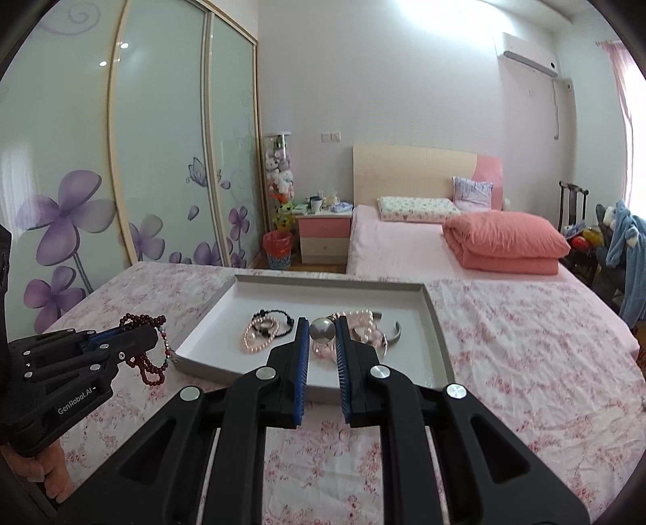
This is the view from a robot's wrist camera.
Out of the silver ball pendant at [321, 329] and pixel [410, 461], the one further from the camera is the silver ball pendant at [321, 329].
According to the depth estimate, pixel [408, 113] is 1860 millimetres from the camera.
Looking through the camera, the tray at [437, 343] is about 269 millimetres away.
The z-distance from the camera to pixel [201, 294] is 430 millimetres.
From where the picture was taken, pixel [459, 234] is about 1224 millimetres away.
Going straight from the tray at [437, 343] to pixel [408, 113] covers 2234 millimetres.
